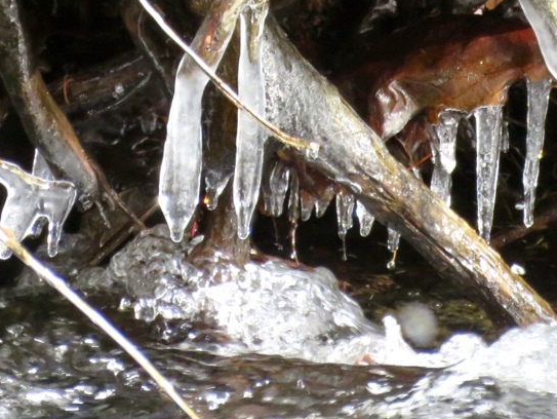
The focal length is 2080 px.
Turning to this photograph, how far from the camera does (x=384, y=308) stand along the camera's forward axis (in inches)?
301

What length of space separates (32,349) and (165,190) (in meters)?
1.05

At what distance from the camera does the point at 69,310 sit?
6554mm

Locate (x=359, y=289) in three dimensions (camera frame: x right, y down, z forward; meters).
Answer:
(0.31, 0.31, 8.06)

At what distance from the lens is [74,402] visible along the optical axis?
17.6 ft

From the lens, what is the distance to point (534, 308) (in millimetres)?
6098

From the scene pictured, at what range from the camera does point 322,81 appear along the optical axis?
5.61 m

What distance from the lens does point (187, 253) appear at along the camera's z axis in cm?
657

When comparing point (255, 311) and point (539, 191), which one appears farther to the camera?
point (539, 191)

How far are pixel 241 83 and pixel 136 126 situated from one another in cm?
267

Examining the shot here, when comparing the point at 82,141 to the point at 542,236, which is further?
the point at 542,236

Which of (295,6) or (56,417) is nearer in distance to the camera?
(56,417)

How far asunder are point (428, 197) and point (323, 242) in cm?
301

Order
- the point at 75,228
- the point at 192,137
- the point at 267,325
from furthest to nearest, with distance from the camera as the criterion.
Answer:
the point at 75,228, the point at 267,325, the point at 192,137

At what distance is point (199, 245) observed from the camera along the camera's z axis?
6.53 metres

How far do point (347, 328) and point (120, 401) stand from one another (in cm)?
166

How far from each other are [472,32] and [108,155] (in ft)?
5.89

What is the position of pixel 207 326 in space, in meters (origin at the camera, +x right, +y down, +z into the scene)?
(-0.22, 0.36, 6.37)

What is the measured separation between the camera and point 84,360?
19.1 feet

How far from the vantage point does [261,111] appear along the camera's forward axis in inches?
203

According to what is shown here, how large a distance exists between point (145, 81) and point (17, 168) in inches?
134

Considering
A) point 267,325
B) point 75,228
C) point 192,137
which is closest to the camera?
point 192,137

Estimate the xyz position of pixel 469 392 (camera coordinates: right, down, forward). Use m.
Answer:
(0.47, 0.45, 5.07)
